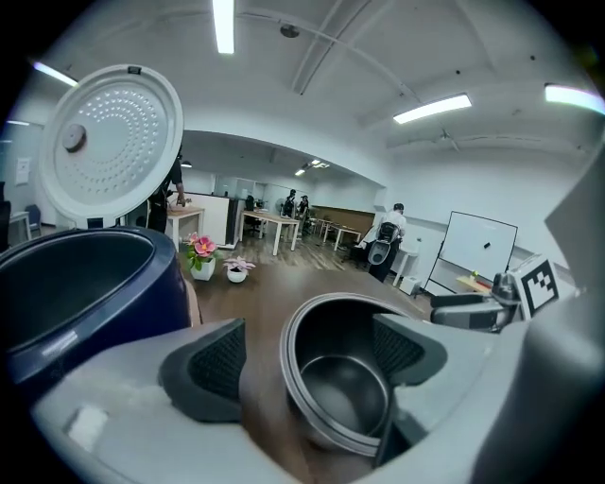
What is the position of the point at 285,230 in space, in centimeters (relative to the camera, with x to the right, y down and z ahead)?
(-70.7, -54.8, 449.8)

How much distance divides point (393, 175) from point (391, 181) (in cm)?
20.0

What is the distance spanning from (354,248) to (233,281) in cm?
334.4

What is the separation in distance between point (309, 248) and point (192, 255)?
3.646 meters

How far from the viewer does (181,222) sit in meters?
2.012

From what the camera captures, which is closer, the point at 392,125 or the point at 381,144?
the point at 392,125

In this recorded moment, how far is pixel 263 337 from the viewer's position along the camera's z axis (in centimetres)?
27.0

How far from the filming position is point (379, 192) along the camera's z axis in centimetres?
345.9

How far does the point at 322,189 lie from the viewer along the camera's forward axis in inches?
211.26

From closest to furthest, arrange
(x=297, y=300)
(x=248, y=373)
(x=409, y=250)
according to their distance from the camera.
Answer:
(x=248, y=373) → (x=297, y=300) → (x=409, y=250)

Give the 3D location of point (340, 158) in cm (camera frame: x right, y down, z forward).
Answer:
(68.9, -188.3, 268.1)

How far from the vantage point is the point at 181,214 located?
57.09 inches

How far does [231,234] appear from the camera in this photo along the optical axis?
2527 millimetres

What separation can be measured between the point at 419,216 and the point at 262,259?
130.81 inches

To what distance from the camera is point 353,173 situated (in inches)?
117.20

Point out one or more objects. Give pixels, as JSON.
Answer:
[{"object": "pot", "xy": [345, 392]}]

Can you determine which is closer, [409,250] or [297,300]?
[297,300]

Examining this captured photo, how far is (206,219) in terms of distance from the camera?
7.283 ft
